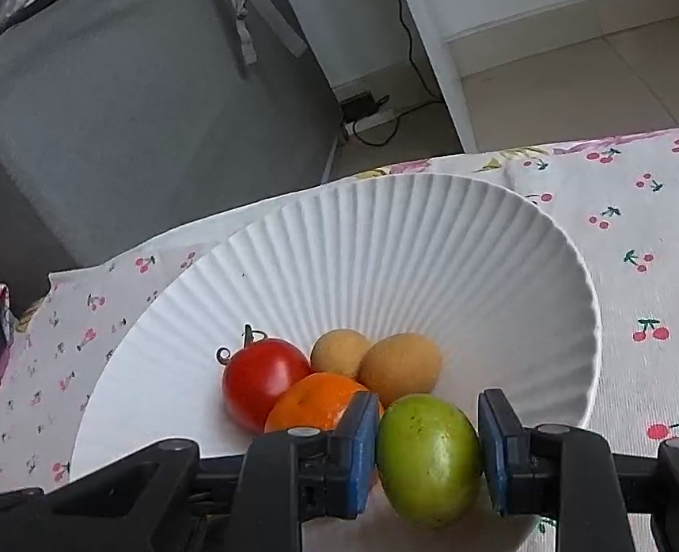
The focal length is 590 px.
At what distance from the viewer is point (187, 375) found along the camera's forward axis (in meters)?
0.26

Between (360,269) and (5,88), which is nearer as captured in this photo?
(360,269)

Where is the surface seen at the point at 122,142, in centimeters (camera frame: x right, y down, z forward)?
(-20.8, -12.3, 52.1)

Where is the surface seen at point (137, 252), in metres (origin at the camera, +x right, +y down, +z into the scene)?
(-0.149, -0.017, 0.414)

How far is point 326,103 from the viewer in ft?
3.60

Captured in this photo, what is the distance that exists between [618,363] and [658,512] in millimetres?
125

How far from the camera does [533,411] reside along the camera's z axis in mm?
159

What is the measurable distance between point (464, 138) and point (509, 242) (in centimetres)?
71.4

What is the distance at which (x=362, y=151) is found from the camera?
1112 mm

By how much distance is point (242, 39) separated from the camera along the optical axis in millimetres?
742

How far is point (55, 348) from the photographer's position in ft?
1.29

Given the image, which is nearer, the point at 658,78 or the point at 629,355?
the point at 629,355

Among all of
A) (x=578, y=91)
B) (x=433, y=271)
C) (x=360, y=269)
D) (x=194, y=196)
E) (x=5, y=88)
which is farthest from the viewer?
(x=578, y=91)

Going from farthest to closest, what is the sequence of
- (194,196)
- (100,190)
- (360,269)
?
(194,196)
(100,190)
(360,269)

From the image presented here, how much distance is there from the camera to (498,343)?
0.636 ft

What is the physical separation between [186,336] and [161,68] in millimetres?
434

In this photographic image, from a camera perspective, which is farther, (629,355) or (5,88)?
(5,88)

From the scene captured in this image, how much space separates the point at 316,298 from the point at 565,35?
1.11m

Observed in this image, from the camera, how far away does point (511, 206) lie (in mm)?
215

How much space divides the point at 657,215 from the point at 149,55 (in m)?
0.54

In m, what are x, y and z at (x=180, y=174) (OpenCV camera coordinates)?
(-0.170, -0.105, 0.603)

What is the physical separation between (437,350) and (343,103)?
106.0cm

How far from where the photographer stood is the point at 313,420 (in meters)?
0.18
